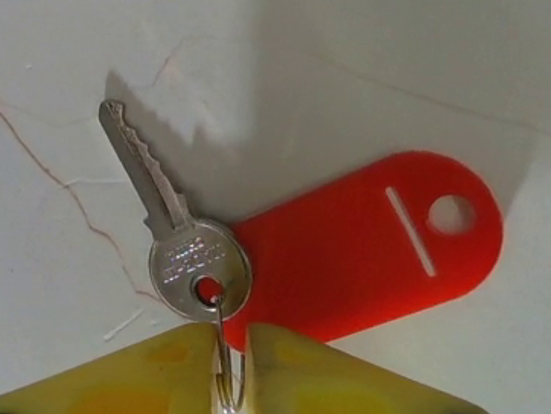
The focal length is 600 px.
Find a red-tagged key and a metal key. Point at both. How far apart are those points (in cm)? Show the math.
Red-tagged key: pixel (394, 239), depth ≈ 8.8 cm
Metal key: pixel (194, 250), depth ≈ 9.6 cm
Offset across the image ≈ 3.0 cm
Depth offset = 9.6 - 8.8 = 0.8 cm
Straight-line distance = √(offset across the image² + depth offset²) = √(3.0² + 0.8²) = 3.1 cm
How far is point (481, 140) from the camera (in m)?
0.08
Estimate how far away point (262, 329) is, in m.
0.09
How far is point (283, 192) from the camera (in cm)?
9.3
